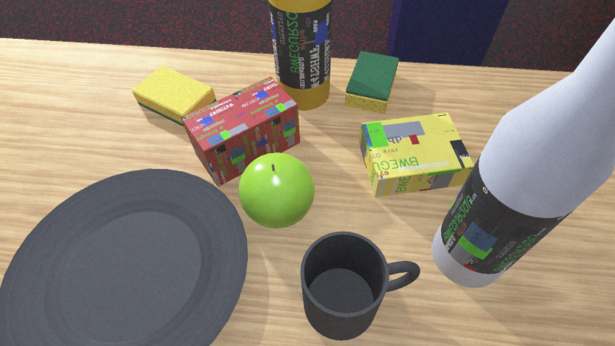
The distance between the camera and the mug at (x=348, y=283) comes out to 38.9 cm.
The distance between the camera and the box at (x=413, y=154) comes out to 44.0 cm.
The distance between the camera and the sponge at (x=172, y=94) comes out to 52.4 cm.
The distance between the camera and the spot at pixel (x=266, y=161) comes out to 39.5 cm.
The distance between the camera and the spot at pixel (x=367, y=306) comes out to 37.5 cm.
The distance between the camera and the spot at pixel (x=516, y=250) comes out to 31.0 cm.
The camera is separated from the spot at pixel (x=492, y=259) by 32.8 cm.
